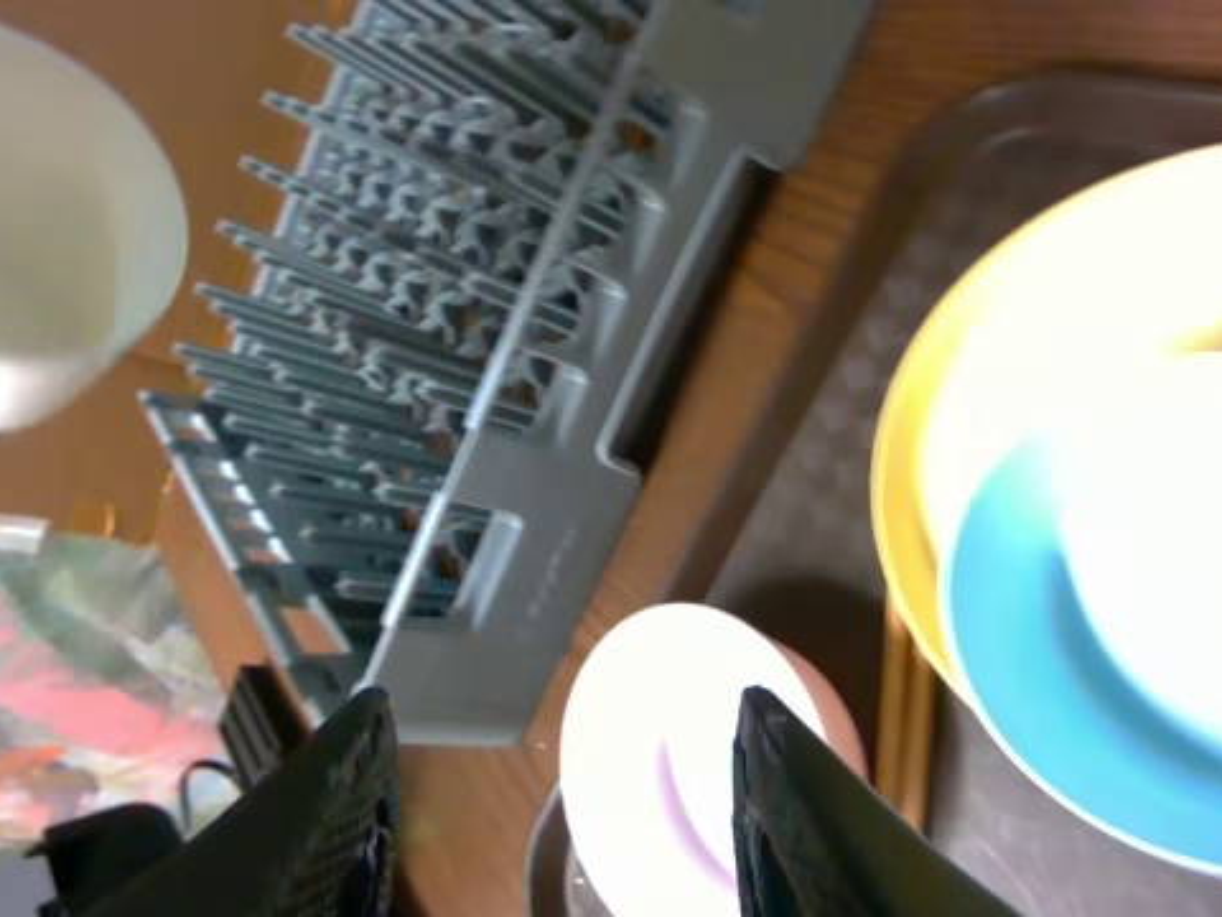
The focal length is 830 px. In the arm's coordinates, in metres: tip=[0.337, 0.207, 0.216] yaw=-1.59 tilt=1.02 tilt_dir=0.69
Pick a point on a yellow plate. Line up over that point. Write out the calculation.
Yellow plate: at (1210, 253)
Where the gripper would land: (1092, 718)
Offset right in the image ≈ 0.048 m
Offset up in the image ≈ 0.127 m
Image right, in the arm's axes = (cos(yaw), sin(yaw)) = (cos(-1.59), sin(-1.59)) = (-0.019, -1.000)
Image up, in the arm's axes = (-sin(yaw), cos(yaw)) = (1.000, -0.019)
Move = offset right × image right + offset up × image up = 0.048 × (-0.019, -1.000) + 0.127 × (1.000, -0.019) = (0.126, -0.050) m
New position = tip + move = (0.337, 0.207) + (0.126, -0.050) = (0.463, 0.157) m
Distance to move = √(0.126² + (-0.050)²) = 0.136 m
Lined up before moving (within 0.02 m)? 0.136 ≥ 0.02, so no
